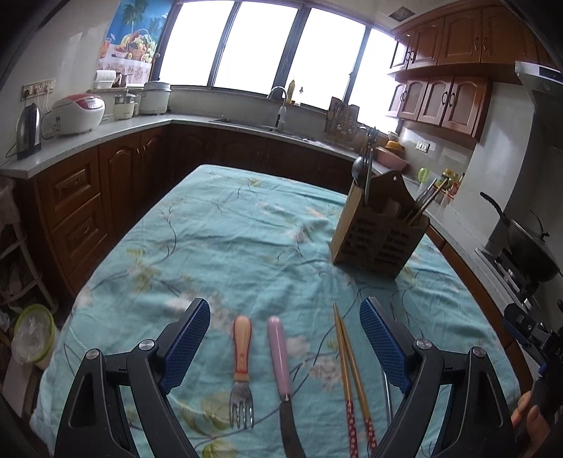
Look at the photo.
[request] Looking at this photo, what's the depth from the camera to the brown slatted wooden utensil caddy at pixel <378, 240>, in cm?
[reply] 37.1
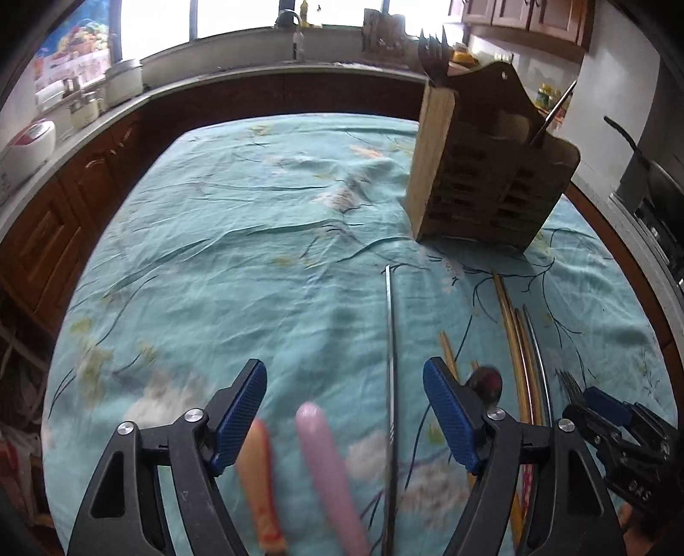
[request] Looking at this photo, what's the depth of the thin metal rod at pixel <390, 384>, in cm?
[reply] 16.4
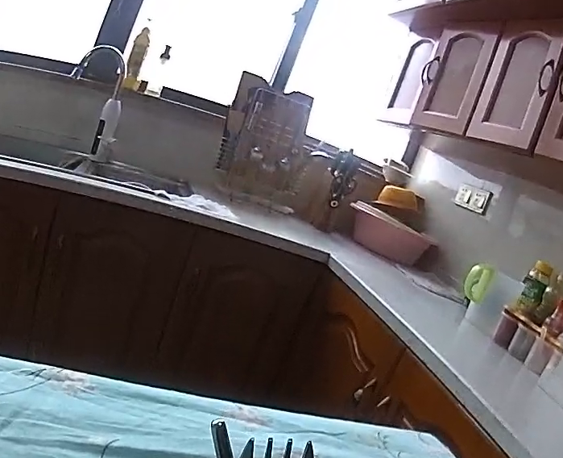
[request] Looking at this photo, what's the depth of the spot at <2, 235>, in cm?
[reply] 110.5
